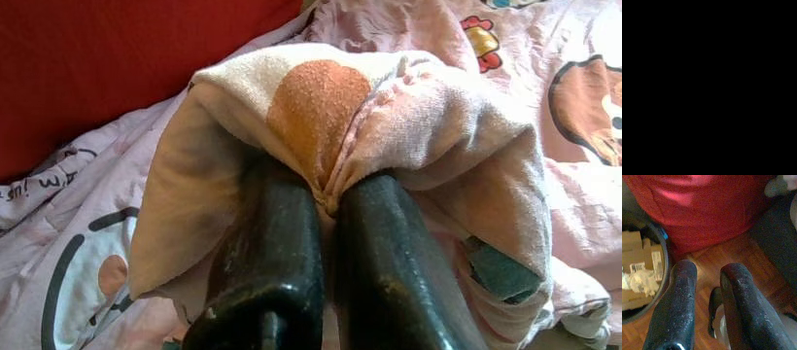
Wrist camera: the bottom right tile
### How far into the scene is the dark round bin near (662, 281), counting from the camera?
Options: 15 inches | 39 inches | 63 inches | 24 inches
15 inches

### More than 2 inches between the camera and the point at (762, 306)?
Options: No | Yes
Yes

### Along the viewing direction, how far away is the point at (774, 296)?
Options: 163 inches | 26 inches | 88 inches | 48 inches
26 inches

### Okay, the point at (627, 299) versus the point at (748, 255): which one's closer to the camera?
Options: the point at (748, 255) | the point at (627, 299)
the point at (627, 299)

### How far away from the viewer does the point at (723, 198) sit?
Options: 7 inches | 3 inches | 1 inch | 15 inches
15 inches

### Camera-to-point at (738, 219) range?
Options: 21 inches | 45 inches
21 inches

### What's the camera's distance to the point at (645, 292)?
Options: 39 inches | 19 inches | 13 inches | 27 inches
19 inches

